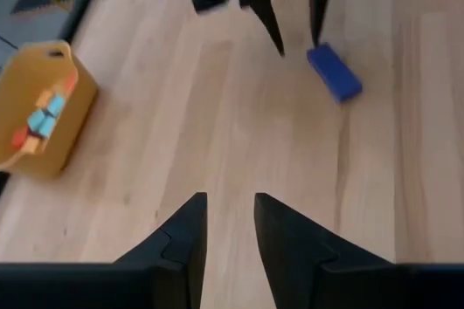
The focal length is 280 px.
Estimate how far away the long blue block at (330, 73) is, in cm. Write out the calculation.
True size ~ 2.7 cm
Opposite edges: (323, 79), (344, 64)
Size in pixels = sqrt((344 - 323)**2 + (79 - 64)**2) = 26 px
Distance = focal length * true size / size in pixels = 280 * 2.7 / 26 = 29.1 cm
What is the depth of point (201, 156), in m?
0.34
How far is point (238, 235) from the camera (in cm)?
29.0
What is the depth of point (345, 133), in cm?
29.1
